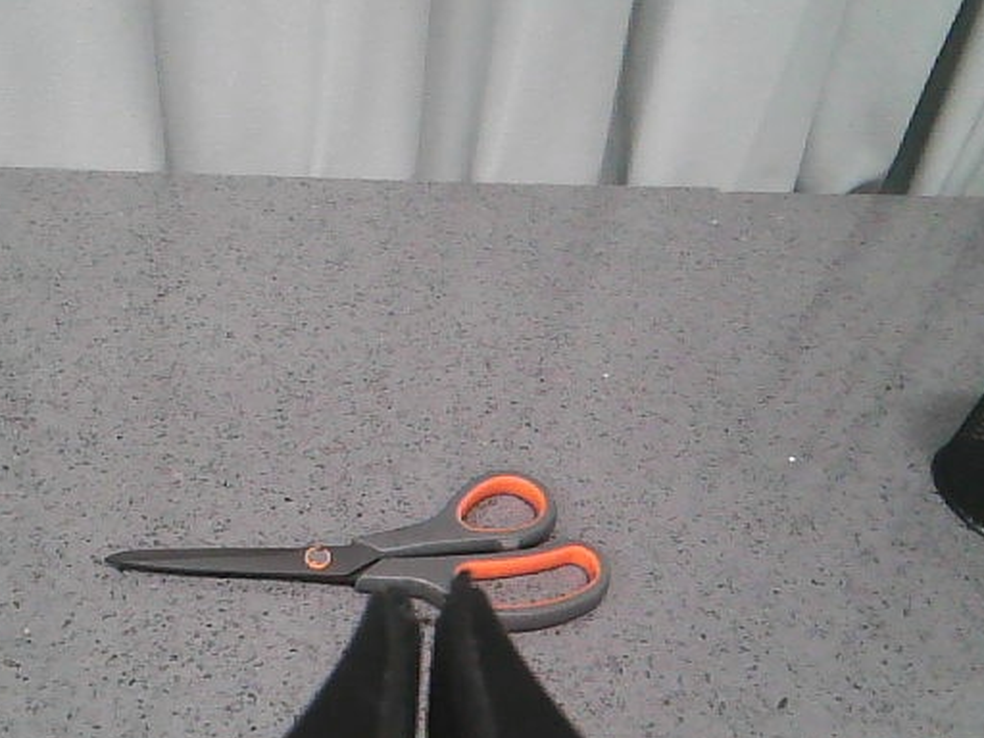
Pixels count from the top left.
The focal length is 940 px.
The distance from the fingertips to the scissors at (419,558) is 10.7 inches.
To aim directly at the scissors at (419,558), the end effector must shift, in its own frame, down.
